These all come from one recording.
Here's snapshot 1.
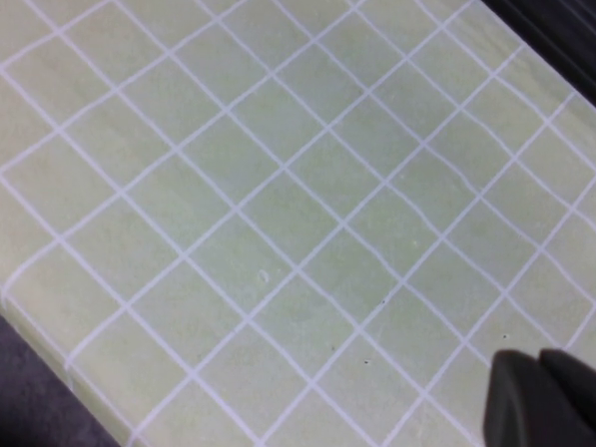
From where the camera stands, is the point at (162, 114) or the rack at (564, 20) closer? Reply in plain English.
Closer: the point at (162, 114)
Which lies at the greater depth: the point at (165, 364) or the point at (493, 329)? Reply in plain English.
The point at (493, 329) is further away.
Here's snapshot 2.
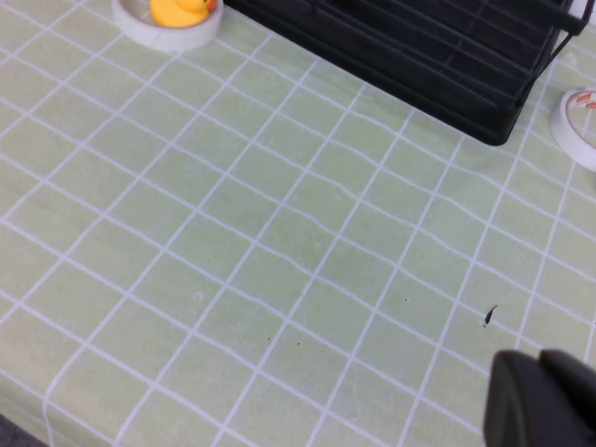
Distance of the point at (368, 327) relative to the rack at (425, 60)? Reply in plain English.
The distance is about 24.8 centimetres.
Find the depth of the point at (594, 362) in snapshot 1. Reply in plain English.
It's 35.4 centimetres away.
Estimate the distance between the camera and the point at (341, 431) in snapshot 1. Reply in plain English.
Depth: 30.7 centimetres.
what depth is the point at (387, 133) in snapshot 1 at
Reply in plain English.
37.4 centimetres, roughly.
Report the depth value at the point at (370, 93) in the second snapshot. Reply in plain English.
Maybe 52.4 centimetres.
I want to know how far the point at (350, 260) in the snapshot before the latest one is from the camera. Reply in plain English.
The point at (350, 260) in the snapshot before the latest one sits about 34.0 centimetres away.
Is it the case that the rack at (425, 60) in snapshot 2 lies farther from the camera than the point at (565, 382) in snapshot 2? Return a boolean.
true
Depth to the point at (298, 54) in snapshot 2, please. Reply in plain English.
It's 53.2 centimetres away.
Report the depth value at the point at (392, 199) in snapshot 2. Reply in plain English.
46.5 centimetres or so.
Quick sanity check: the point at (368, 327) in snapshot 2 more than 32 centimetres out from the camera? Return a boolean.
true
